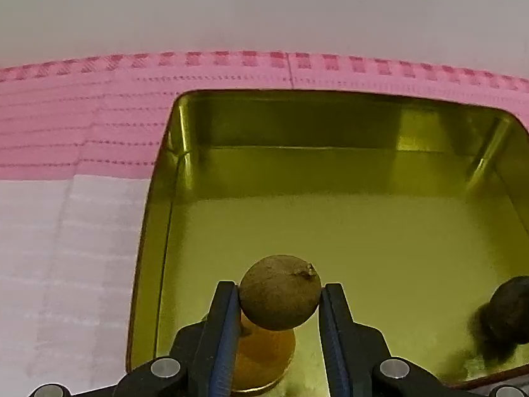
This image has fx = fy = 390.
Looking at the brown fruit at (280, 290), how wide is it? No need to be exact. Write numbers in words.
Two centimetres

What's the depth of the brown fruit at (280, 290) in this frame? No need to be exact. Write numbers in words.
Eleven centimetres

